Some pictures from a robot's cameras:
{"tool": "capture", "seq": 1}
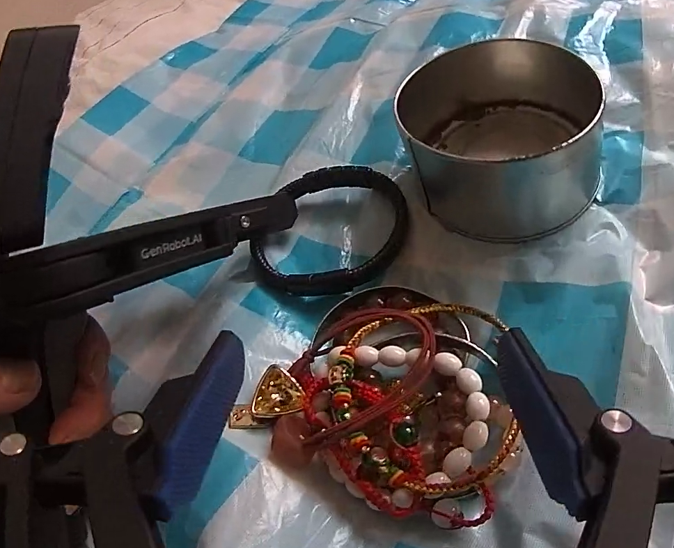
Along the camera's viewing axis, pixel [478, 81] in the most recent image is 20.6 centimetres out.
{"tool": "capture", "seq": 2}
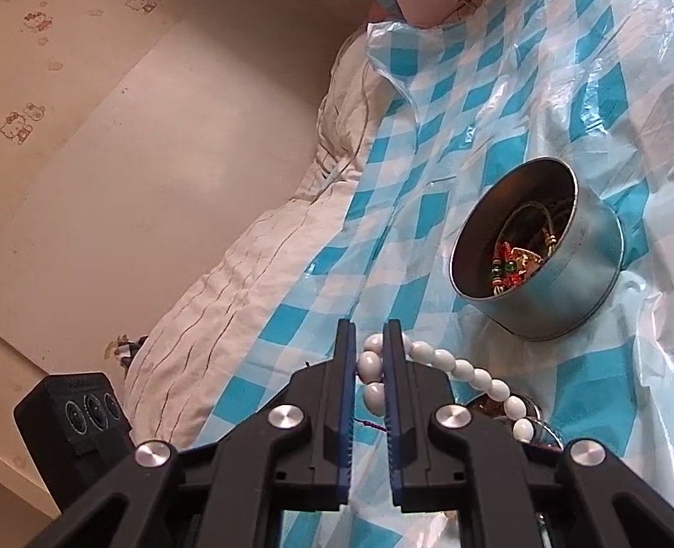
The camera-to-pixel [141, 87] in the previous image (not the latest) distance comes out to 37.5 centimetres.
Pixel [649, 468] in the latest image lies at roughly 10.9 centimetres from the camera.
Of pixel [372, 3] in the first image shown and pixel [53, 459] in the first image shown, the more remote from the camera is pixel [372, 3] in the first image shown.
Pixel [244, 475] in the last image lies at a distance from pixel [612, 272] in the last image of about 20.6 centimetres.
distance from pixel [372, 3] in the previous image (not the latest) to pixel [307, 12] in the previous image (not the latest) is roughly 10.6 centimetres
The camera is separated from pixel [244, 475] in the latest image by 6.8 centimetres.
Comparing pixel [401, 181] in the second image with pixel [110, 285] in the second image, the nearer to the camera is pixel [401, 181] in the second image.
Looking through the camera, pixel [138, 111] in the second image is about 93.1 centimetres away.
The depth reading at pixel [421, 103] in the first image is 20.2 centimetres.
